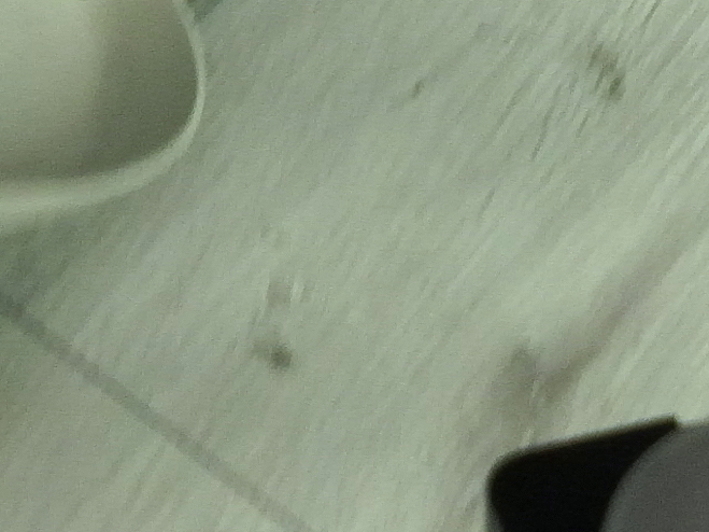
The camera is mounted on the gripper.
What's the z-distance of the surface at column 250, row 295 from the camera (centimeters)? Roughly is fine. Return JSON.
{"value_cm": 38}
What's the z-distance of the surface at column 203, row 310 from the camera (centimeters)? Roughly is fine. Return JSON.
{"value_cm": 38}
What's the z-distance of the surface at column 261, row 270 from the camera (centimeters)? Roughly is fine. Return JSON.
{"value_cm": 37}
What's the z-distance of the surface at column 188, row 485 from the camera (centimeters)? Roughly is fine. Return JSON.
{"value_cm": 38}
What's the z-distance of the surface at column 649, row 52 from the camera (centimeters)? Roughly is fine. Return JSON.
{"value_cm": 36}
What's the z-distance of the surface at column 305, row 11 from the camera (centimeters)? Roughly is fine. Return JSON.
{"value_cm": 37}
